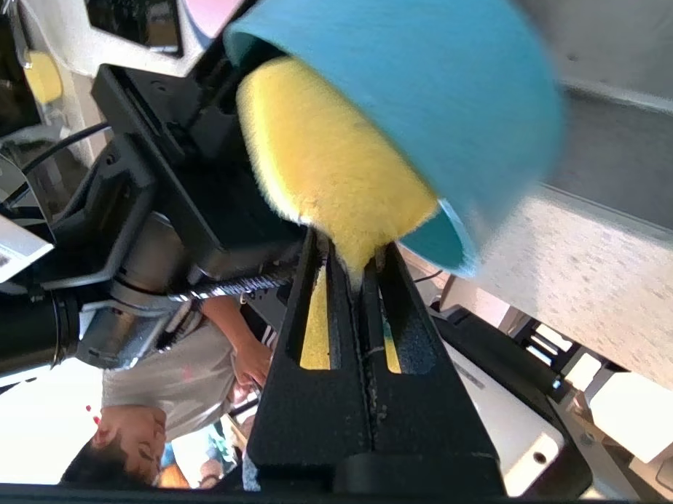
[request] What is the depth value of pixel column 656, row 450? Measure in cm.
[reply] 105.6
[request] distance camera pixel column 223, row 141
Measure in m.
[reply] 0.186
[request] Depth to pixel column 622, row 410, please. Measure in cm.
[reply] 108.6
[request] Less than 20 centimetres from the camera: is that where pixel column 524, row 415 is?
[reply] no
